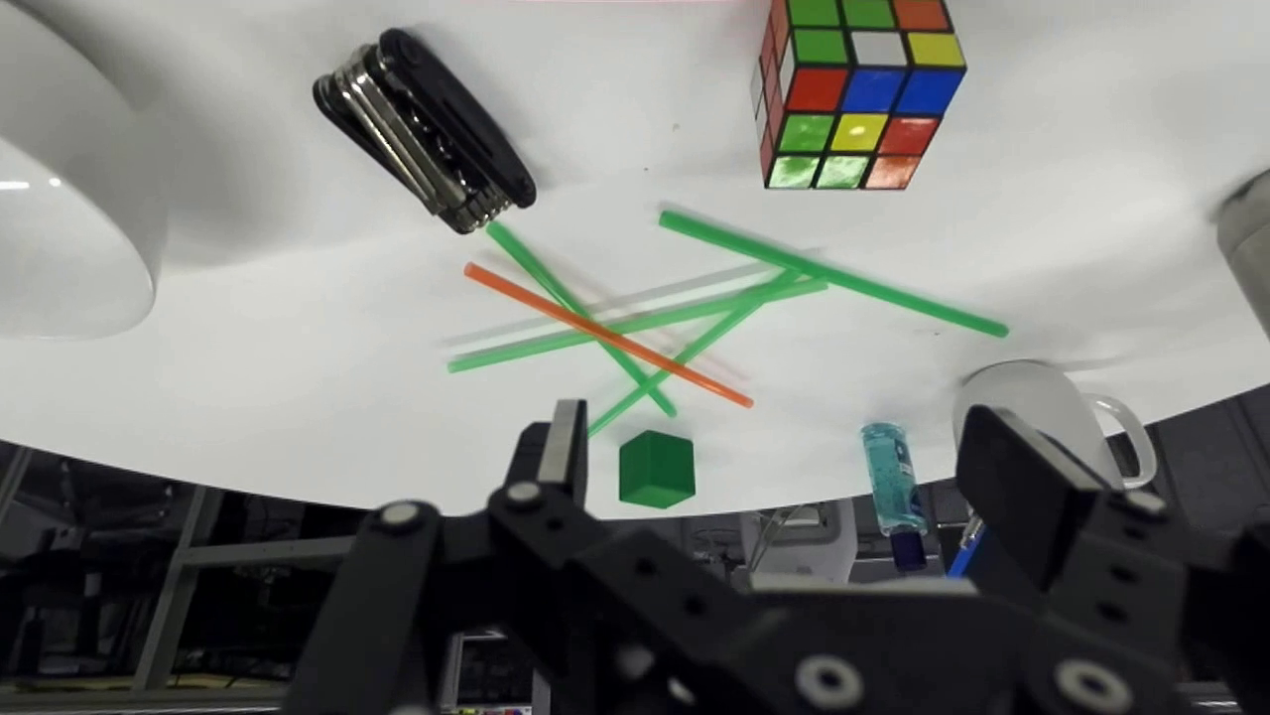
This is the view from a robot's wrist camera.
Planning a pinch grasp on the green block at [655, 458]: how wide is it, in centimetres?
approximately 6.4 centimeters
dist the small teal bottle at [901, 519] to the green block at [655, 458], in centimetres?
approximately 20.0 centimeters
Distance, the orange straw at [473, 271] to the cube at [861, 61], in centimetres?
approximately 20.9 centimeters
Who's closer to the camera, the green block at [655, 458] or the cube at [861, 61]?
the cube
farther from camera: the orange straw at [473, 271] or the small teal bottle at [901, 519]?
the small teal bottle
